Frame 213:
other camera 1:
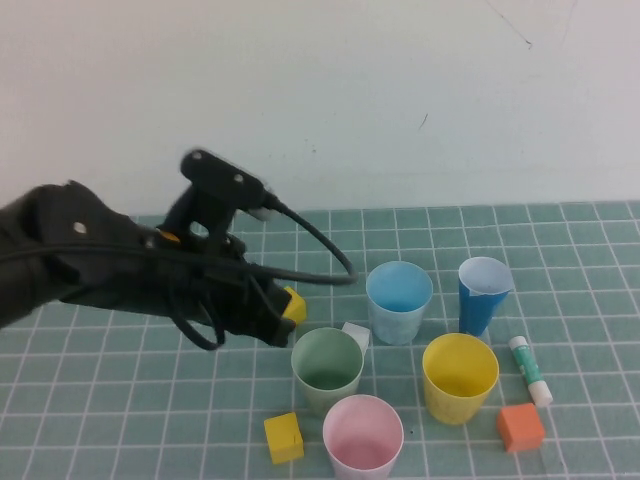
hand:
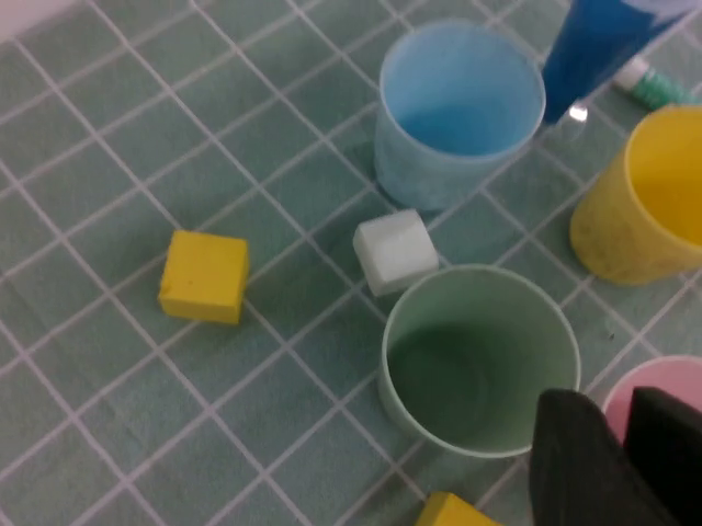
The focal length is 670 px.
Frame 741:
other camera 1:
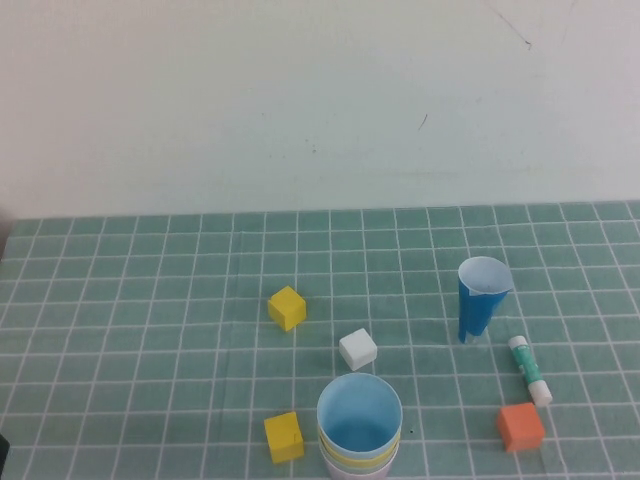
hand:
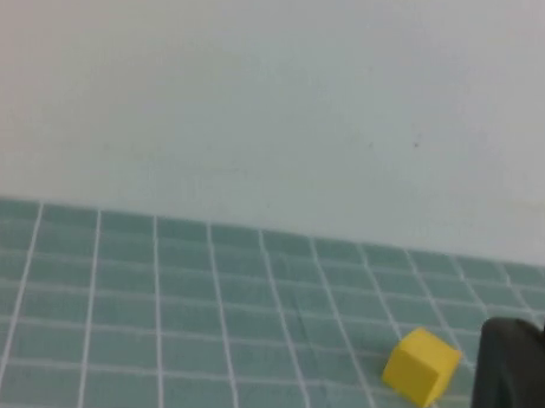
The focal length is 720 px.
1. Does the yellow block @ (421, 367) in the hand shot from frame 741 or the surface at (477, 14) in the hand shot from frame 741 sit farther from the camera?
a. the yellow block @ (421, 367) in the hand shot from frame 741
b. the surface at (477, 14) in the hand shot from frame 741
b
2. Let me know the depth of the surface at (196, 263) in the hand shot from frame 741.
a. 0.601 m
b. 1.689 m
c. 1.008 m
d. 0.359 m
a
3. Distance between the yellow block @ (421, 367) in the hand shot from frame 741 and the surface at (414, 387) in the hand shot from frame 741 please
0.018 m
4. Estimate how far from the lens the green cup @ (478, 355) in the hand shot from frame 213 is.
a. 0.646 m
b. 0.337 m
b
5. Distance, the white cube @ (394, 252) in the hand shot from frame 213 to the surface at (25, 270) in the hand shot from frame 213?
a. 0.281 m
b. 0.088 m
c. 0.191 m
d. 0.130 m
c
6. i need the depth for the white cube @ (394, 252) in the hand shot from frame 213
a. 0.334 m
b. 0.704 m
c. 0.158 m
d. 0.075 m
a
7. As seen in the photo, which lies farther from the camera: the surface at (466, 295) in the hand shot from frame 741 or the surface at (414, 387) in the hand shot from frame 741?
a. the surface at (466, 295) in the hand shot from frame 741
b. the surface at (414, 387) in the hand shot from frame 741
a
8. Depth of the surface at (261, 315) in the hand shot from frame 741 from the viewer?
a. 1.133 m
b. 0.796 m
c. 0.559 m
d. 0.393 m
c
